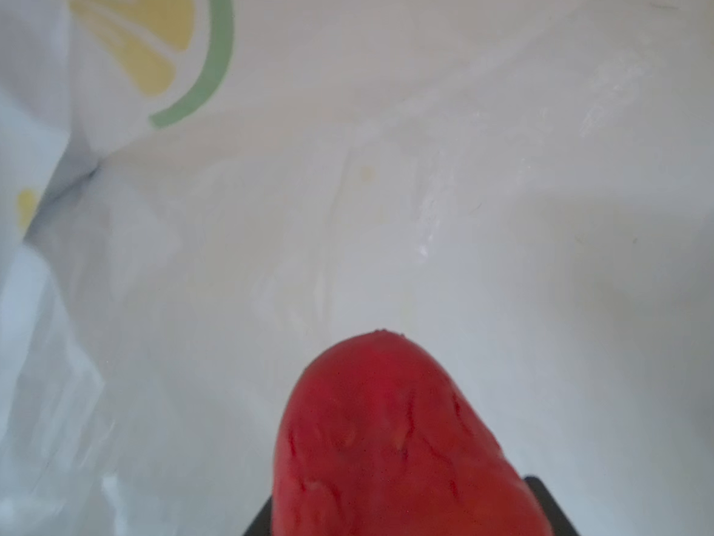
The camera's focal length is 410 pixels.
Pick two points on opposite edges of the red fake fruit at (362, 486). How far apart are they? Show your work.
Actual size ≈ 4.2 cm
Opposite edges: (273, 486), (526, 486)
Size in pixels = 526 − 273 = 253 px
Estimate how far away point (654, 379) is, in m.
0.147
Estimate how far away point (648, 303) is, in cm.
15.3
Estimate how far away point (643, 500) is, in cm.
14.1
